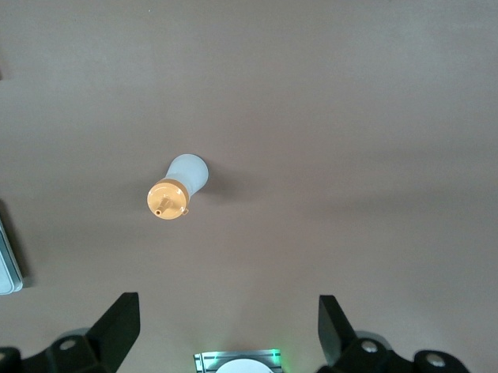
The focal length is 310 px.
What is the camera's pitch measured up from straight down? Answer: Around 17°.
